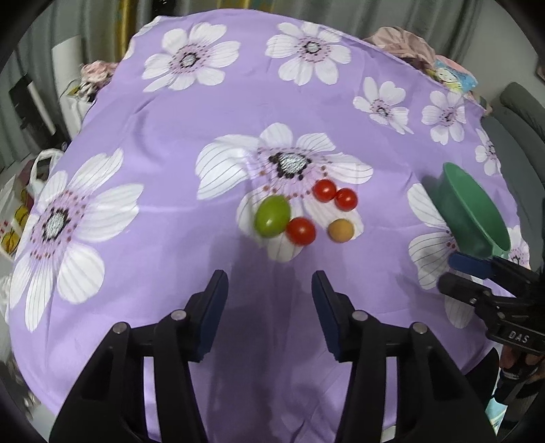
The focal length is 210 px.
Can you tell how far the spot at (185, 117) is from the camera? Use a full sentence.
Relative to the camera, the spot at (185, 117) sits at a depth of 30.0 cm.
Locate a tan fruit with one point.
(340, 231)
Looking at this photo, what's the depth of the green tomato? Use a full sentence.
The green tomato appears at a camera distance of 18.6 cm.
